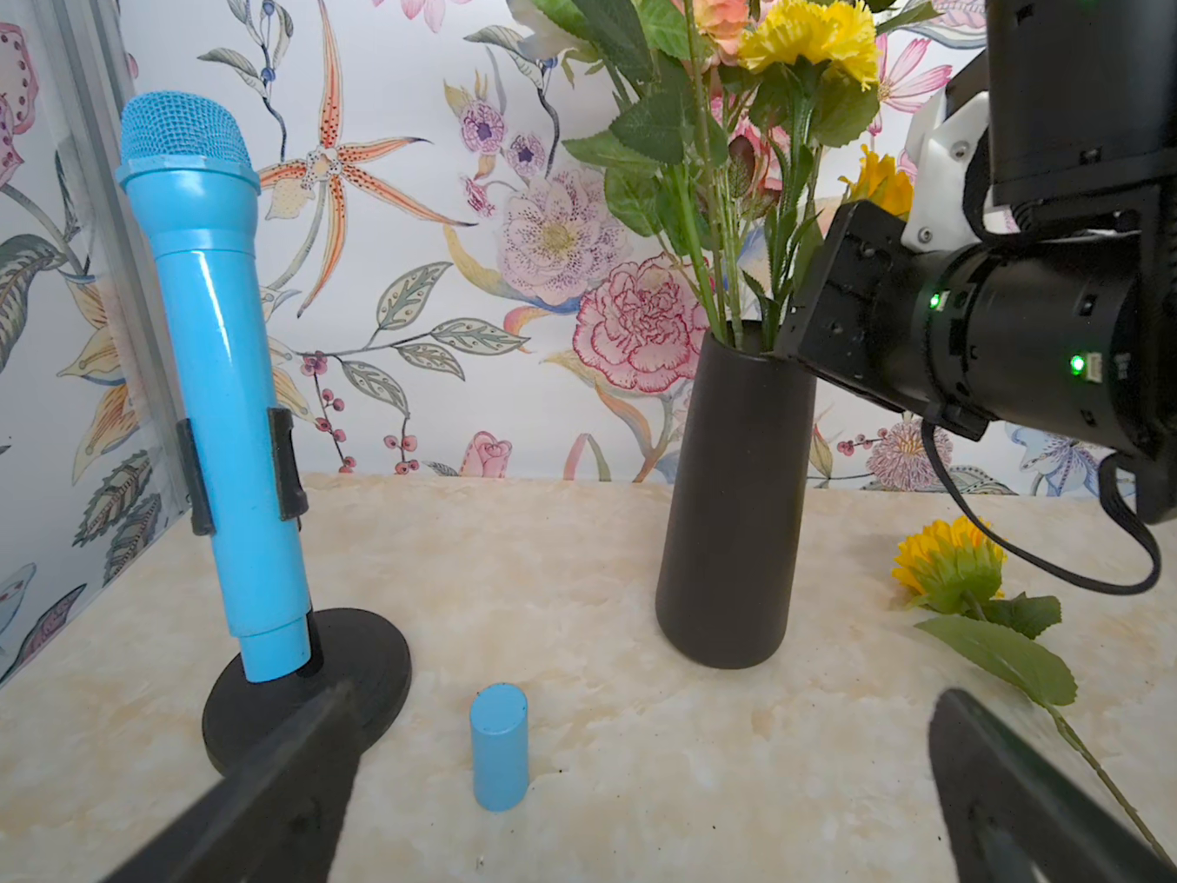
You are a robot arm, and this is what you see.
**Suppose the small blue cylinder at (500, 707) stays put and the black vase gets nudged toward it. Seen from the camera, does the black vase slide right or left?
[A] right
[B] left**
[B]

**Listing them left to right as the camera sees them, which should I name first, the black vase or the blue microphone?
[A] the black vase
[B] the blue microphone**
[B]

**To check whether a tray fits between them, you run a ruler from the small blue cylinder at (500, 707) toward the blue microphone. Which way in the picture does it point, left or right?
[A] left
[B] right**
[A]

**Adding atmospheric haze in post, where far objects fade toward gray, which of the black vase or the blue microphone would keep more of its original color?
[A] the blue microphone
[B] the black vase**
[A]

